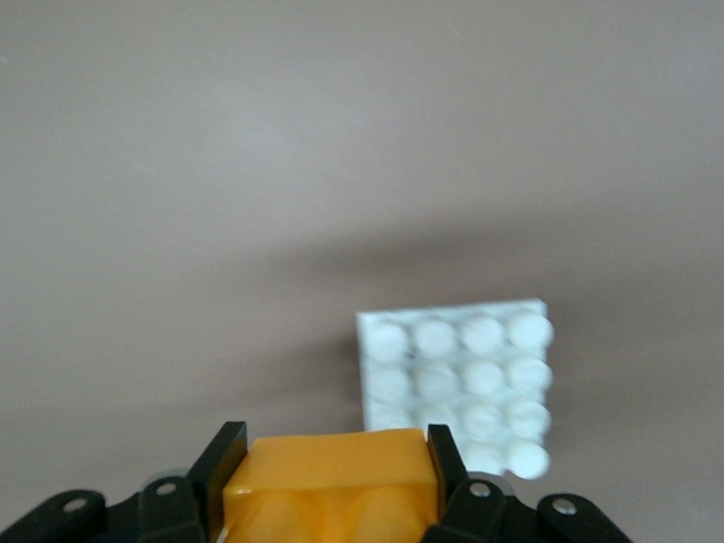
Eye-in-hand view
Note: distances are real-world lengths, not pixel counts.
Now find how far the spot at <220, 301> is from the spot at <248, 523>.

I get 8 in.

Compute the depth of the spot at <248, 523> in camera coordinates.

The camera is 5 in from the spot at <248, 523>.

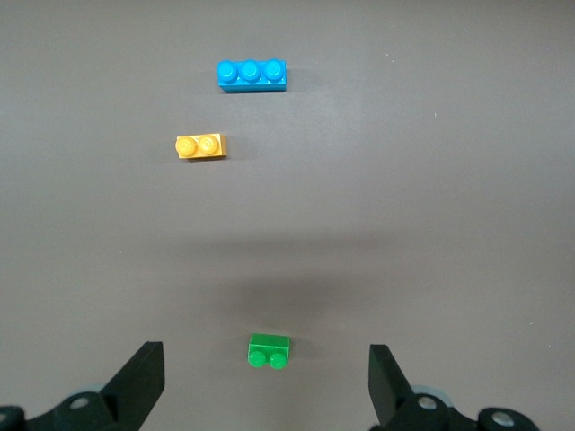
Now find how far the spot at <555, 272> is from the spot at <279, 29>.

I get 23 in.

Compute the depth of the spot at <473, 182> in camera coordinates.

The camera is 21 in from the spot at <473, 182>.

